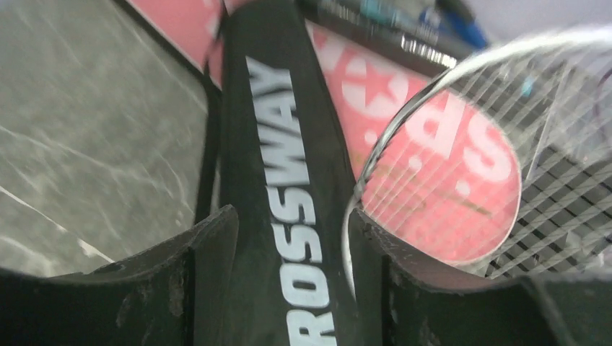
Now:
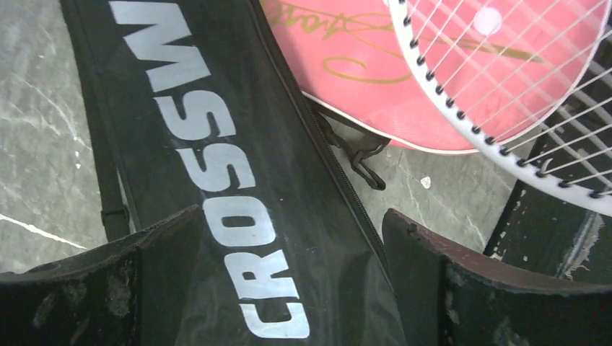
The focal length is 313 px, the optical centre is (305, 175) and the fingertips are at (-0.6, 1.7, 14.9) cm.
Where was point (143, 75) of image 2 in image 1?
[262, 170]
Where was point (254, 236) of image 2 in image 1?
[313, 298]
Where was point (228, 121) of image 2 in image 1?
[312, 213]
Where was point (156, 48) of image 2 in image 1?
[278, 157]
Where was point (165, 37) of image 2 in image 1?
[287, 152]
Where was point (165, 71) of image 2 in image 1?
[278, 172]
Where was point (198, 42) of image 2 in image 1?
[307, 161]
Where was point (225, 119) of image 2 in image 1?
[310, 211]
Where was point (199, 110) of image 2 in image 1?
[294, 201]
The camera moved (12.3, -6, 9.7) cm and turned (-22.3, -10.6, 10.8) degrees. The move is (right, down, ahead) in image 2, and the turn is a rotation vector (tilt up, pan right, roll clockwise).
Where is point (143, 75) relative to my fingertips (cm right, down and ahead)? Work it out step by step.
Same point in image 1: (262, 170)
Lens distortion: small
With the camera's turn undone = (262, 170) rotated by (22.3, 10.6, -10.8) degrees = (307, 45)
Shift in x = 307 - 143 = 164 px
Pixels from centre = 307 - 305 = 2 px
Depth = (focal length * move right - pixels from centre * move ahead) / shift = (313 * 12.3 - 2 * 9.7) / 164 = (3849.9 - 19.4) / 164 = 3830.5 / 164 = 23.4 cm
Right of the camera ~ -12.2 cm
Down from the camera ~ -7.6 cm
Offset = (right, down, depth) - fingertips = (-12.2, -7.6, 23.4) - (-0.6, 1.7, 14.9) = (-11.6, -9.3, 8.5) cm
Between the fingers? no
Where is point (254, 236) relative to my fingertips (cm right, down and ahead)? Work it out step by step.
Same point in image 1: (313, 298)
Lens distortion: small
With the camera's turn undone = (313, 298) rotated by (22.3, 10.6, -10.8) degrees = (381, 163)
Shift in x = 381 - 254 = 127 px
Pixels from centre = 381 - 305 = 76 px
Depth = (focal length * move right - pixels from centre * move ahead) / shift = (313 * 12.3 - 76 * 9.7) / 127 = (3849.9 - 737.2) / 127 = 3112.7 / 127 = 24.5 cm
Right of the camera = (x - centre x) * depth / focal length = (254 - 305) * 24.5 / 313 = -4.0 cm
Down from the camera = (y - centre y) * depth / focal length = (236 - 175) * 24.5 / 313 = 4.8 cm
Offset = (right, down, depth) - fingertips = (-4.0, 4.8, 24.5) - (-0.6, 1.7, 14.9) = (-3.4, 3.1, 9.6) cm
Between the fingers? no
